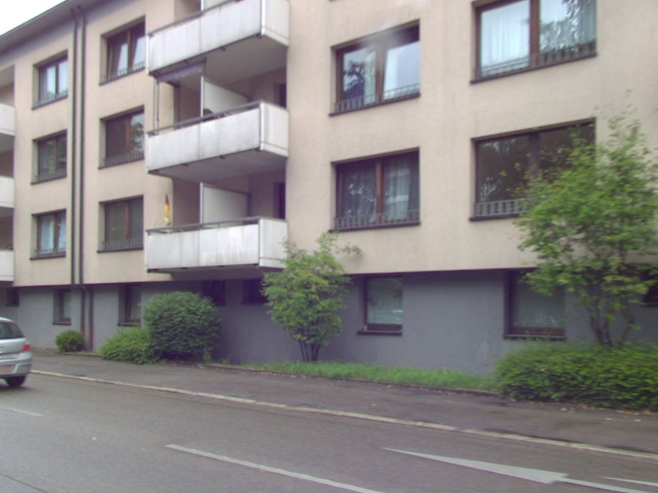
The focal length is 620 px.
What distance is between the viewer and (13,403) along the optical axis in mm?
10233

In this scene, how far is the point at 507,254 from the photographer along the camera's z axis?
12.5 meters

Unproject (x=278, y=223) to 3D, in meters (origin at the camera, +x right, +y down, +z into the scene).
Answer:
(-1.26, -0.56, 15.40)

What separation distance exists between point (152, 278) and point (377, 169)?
26.3ft

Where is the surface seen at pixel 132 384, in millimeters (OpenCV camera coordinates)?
(-4256, 2885, 13075)

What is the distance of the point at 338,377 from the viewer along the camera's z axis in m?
13.1

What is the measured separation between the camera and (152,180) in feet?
62.2

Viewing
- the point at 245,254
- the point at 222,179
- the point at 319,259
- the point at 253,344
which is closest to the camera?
the point at 319,259

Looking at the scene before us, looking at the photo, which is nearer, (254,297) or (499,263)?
(499,263)

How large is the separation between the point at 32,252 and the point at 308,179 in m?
13.0

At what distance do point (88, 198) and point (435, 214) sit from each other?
12.8 meters

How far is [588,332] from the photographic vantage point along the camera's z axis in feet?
39.1

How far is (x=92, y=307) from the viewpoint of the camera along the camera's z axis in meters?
20.9

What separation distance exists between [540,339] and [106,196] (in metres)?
14.3

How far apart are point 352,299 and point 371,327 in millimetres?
804

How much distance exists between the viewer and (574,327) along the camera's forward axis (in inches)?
475

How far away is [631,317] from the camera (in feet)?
37.9

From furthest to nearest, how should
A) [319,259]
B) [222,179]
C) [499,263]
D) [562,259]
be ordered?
[222,179], [319,259], [499,263], [562,259]

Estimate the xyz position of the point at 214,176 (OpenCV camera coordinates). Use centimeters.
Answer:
(-336, -195, 1812)

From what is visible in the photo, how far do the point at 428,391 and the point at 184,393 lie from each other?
4667 mm

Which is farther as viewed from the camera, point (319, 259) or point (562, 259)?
point (319, 259)

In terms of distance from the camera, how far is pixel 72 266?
2087 centimetres

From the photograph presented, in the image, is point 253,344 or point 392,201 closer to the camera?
point 392,201
